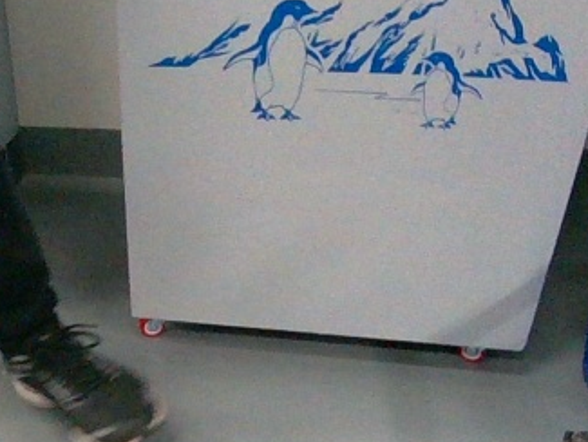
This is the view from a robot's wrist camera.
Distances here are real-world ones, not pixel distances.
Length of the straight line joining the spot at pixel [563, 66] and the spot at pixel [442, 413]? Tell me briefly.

I'd say 42.1 centimeters.

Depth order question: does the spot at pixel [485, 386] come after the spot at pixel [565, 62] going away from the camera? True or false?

true

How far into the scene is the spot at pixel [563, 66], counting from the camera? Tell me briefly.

Roughly 82.4 centimeters from the viewpoint.

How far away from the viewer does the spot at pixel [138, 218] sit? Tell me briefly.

It's 91.0 centimeters away.

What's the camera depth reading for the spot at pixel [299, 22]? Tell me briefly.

Depth: 80.6 centimeters.

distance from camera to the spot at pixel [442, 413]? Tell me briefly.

90.6 centimeters, roughly.

